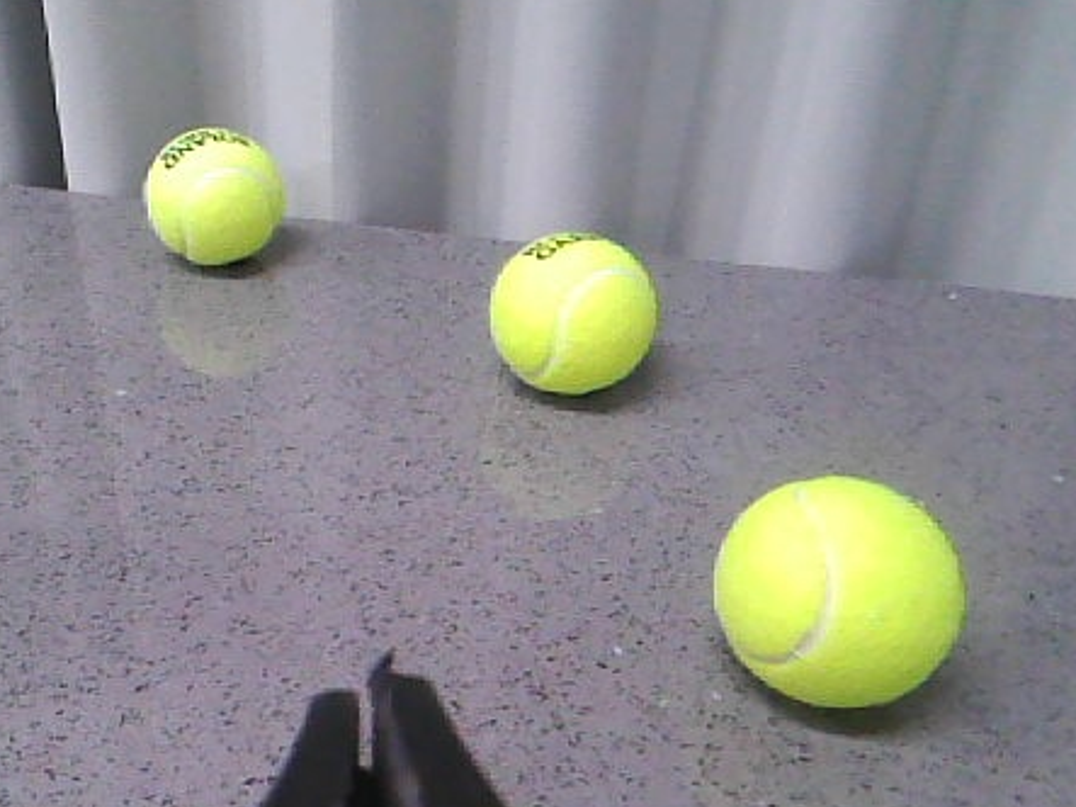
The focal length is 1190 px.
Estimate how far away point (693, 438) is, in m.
0.473
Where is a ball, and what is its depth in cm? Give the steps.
Location: (836, 572)
Edge pixels: (840, 477), (840, 706)
Size in the image = 706 - 477 = 229 px
Actual size ≈ 6.4 cm
Depth = focal length × actual size / size in the image = 1190 × 6.4 / 229 = 33.3 cm
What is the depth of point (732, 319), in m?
0.562
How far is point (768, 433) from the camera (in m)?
0.477
